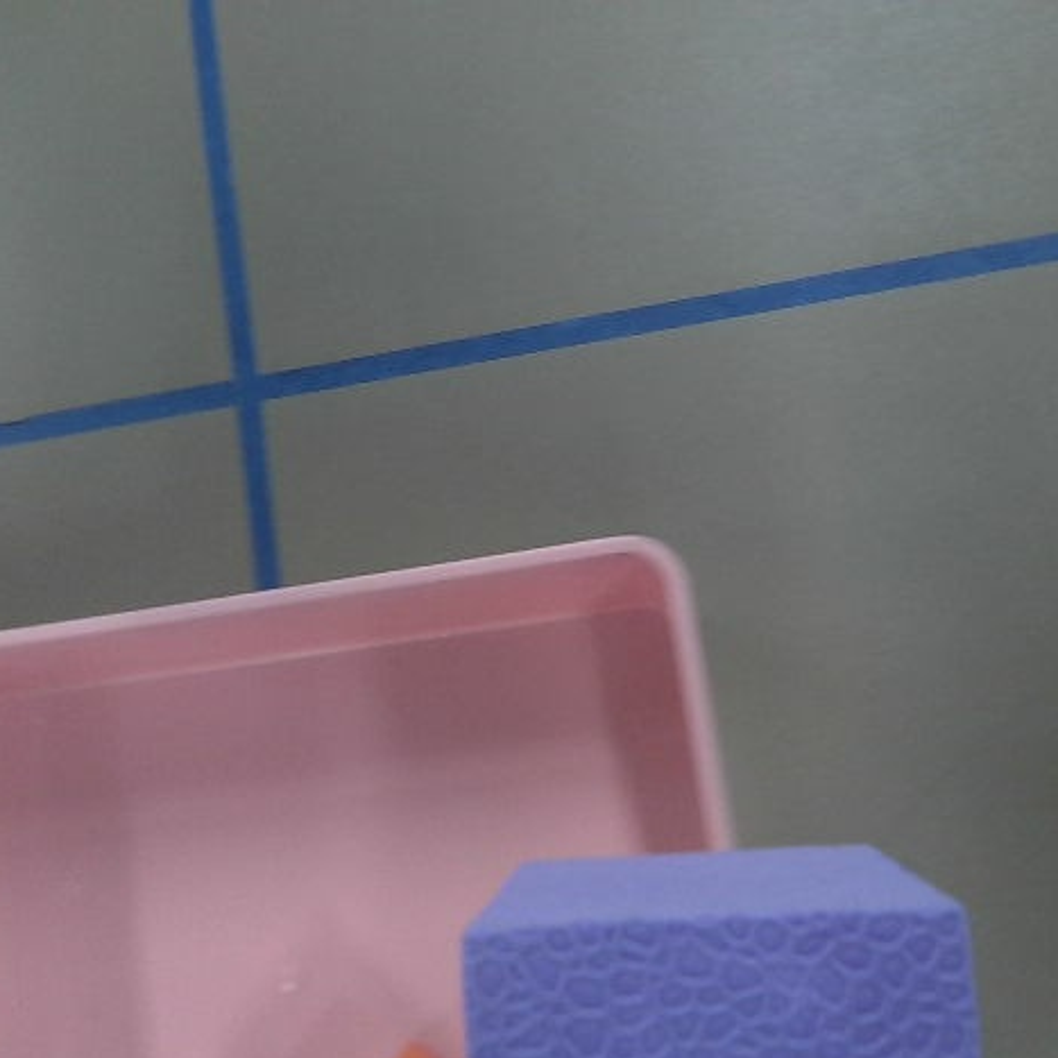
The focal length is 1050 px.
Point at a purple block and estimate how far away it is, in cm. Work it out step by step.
Location: (805, 968)
Edge pixels: (465, 967), (970, 967)
Size in the image = 970 - 465 = 505 px
Actual size ≈ 6.3 cm
Distance = focal length · actual size / size in the image = 1050 · 6.3 / 505 = 13.1 cm
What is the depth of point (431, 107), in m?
0.403
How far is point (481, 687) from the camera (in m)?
0.370
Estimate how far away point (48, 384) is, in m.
0.407
